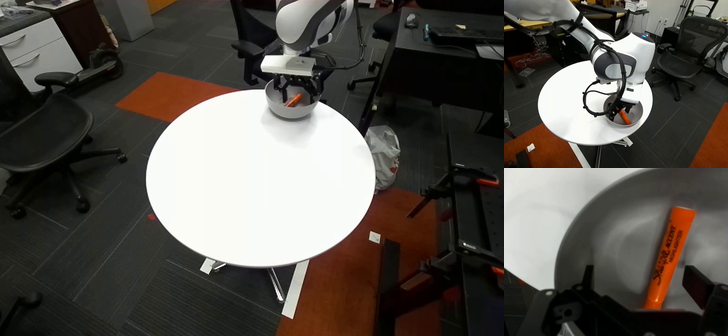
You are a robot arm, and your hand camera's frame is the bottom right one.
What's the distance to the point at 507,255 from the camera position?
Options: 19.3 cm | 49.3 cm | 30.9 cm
19.3 cm
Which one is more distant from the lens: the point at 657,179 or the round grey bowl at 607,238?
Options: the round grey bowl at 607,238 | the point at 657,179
the round grey bowl at 607,238
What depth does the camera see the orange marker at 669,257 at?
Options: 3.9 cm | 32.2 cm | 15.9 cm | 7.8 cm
15.9 cm
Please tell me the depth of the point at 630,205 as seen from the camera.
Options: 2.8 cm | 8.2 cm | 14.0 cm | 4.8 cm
14.0 cm
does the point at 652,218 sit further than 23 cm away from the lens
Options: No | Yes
No
